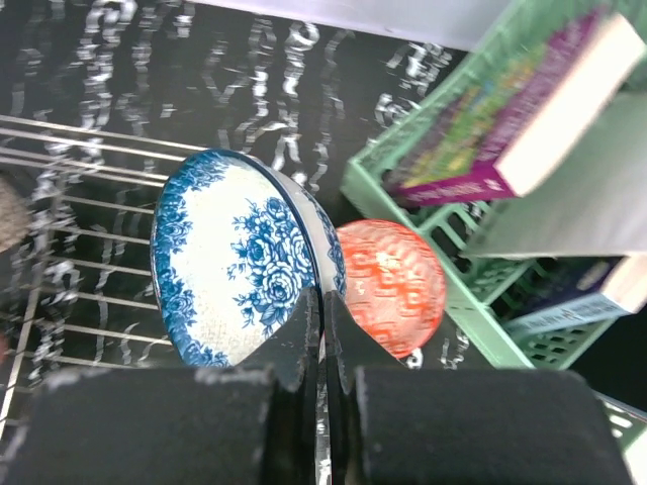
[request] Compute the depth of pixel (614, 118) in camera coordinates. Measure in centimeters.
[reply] 31.5 centimeters
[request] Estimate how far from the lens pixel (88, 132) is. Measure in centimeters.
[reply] 41.6 centimeters
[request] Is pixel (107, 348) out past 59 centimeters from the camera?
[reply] no
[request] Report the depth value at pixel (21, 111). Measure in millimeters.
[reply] 415 millimeters
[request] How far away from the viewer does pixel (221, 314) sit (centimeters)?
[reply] 20.8 centimeters
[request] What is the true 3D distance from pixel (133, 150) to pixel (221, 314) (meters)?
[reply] 0.291 meters
